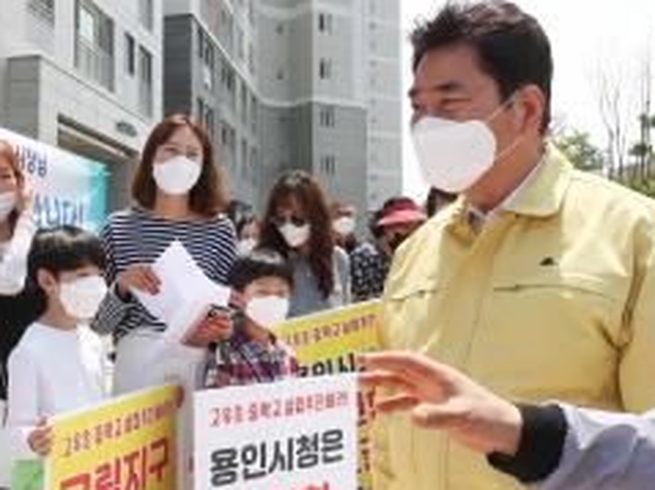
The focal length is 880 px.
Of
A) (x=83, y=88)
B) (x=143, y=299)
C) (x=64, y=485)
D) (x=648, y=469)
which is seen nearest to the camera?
(x=648, y=469)

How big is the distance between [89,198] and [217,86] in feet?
92.3

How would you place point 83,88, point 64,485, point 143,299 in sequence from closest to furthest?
point 64,485 → point 143,299 → point 83,88

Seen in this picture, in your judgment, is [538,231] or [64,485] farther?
[64,485]

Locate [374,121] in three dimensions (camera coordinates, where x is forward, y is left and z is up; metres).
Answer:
(64.41, -2.87, 8.46)

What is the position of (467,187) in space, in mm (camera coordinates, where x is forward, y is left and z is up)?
(2101, -300, 123)

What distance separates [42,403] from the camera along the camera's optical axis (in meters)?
2.87

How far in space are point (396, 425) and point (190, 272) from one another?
4.51 ft

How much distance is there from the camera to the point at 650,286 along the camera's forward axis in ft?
6.12

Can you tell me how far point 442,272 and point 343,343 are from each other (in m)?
2.26

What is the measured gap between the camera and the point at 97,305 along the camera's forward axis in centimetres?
310

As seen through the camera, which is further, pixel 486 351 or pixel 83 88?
pixel 83 88

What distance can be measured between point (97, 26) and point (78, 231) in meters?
18.1

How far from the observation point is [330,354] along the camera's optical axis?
4.25 metres

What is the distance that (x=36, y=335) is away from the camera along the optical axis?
296cm

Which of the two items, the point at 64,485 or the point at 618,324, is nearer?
the point at 618,324

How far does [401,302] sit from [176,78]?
3038cm

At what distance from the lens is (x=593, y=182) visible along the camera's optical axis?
209 cm

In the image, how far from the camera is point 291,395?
3.16 meters

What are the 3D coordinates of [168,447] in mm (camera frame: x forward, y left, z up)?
(3144, 584, -749)

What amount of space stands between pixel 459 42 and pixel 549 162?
339mm

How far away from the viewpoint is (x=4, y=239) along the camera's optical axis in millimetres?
3303

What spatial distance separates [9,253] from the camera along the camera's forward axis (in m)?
3.24
